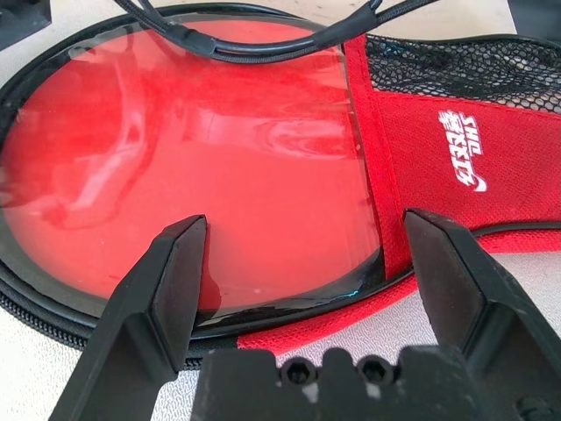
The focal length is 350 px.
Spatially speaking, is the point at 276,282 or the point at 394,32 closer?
the point at 276,282

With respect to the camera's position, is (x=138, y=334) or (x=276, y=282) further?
(x=276, y=282)

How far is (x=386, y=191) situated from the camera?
5.45 inches

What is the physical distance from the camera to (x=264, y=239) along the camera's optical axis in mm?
130

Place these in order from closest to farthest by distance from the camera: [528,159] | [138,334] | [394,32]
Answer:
1. [138,334]
2. [528,159]
3. [394,32]

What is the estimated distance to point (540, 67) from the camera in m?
0.181

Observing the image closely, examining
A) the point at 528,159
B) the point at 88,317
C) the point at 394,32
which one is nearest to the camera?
the point at 88,317

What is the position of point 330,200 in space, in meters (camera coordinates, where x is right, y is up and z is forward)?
(0.020, 0.004, 0.138)

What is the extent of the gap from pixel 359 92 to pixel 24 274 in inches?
6.17

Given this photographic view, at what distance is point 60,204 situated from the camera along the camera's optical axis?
0.132 m

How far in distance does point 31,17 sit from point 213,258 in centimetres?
16.1

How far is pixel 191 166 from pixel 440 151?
0.355 ft

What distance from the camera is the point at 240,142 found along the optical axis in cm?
15.0

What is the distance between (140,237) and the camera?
129 mm

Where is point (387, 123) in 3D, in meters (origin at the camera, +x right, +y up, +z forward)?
(0.048, 0.040, 0.156)

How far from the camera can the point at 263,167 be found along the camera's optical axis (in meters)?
0.145

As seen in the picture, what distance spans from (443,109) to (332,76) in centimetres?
5.6

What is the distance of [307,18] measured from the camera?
22.1 cm

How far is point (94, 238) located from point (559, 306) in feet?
0.595

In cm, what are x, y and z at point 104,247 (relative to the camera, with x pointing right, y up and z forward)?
(-6.4, -1.3, 12.6)

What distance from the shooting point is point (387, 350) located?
0.412 ft

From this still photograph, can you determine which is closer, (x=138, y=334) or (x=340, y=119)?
(x=138, y=334)

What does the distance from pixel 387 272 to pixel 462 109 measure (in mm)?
93
